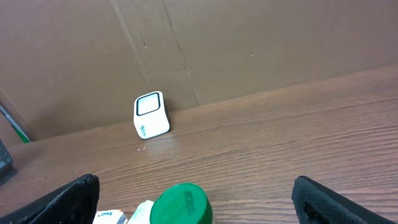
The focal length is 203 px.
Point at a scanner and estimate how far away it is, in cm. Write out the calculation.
Pixel: (150, 115)
Endpoints: (132, 120), (166, 111)
Apparent span = sqrt((166 - 132)^2 + (120 - 111)^2) = 35 px
Physical span: about 9.4 cm
Depth = focal length * physical span / apparent span = 203 * 9.4 / 35 = 54.5 cm
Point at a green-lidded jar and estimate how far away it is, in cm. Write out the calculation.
Pixel: (182, 204)
Endpoints: (153, 203), (209, 203)
Apparent span = 209 - 153 = 56 px
Physical span: about 6.6 cm
Depth = focal length * physical span / apparent span = 203 * 6.6 / 56 = 23.9 cm
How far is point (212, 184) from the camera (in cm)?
34.4
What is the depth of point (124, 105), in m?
0.72
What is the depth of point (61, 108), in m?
0.78
